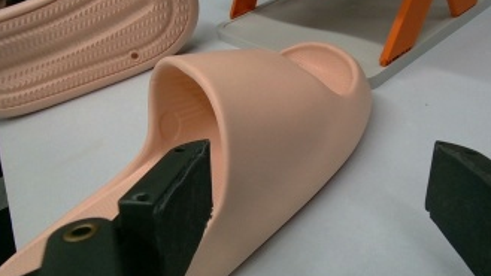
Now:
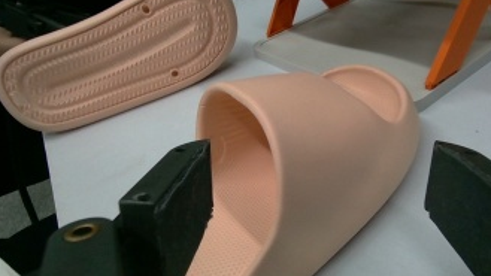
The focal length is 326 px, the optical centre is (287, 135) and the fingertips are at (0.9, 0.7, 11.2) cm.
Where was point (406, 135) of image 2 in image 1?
[357, 108]
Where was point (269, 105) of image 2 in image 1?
[215, 76]
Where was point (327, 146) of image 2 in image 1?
[275, 117]
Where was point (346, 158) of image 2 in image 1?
[295, 129]
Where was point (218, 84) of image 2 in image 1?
[169, 58]
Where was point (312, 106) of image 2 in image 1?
[260, 79]
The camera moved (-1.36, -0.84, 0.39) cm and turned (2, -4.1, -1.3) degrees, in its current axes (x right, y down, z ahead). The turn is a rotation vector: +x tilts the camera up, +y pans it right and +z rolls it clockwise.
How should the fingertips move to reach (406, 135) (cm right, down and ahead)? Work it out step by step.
Same point in image 1: (357, 108)
Lens distortion: small
Without the rotation = (357, 108) rotated by (-2, 4.1, 1.3) degrees = (382, 121)
Disparity in x = 382 - 406 = -24 px
Pixels from centre = 382 - 287 = 95 px
Depth = (focal length * move right - pixels from centre * move ahead) / disparity = (326 * (-1.36) - 95 * 0.39) / (-24) = (-443.36 - 37.05) / (-24) = -480.41 / (-24) = 20.0 cm
Right of the camera = (x - centre x) * depth / focal length = (406 - 287) * 20.0 / 326 = 7.3 cm
Down from the camera = (y - centre y) * depth / focal length = (135 - 135) * 20.0 / 326 = 0.0 cm
From the fingertips = (right, down, depth) - fingertips = (7.3, 0.0, 20.0) - (0.9, 0.7, 11.2) = (6.4, -0.7, 8.8) cm
Between the fingers? no
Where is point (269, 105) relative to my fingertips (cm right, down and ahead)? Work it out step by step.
Same point in image 1: (215, 76)
Lens distortion: small
Without the rotation = (215, 76) rotated by (-2, 4.1, 1.3) degrees = (241, 87)
Disparity in x = 241 - 269 = -28 px
Pixels from centre = 241 - 287 = -46 px
Depth = (focal length * move right - pixels from centre * move ahead) / disparity = (326 * (-1.36) - (-46) * 0.39) / (-28) = (-443.36 - (-17.94)) / (-28) = -425.42 / (-28) = 15.2 cm
Right of the camera = (x - centre x) * depth / focal length = (269 - 287) * 15.2 / 326 = -0.8 cm
Down from the camera = (y - centre y) * depth / focal length = (105 - 135) * 15.2 / 326 = -1.4 cm
From the fingertips = (right, down, depth) - fingertips = (-0.8, -1.4, 15.2) - (0.9, 0.7, 11.2) = (-1.7, -2.1, 4.0) cm
Between the fingers? no
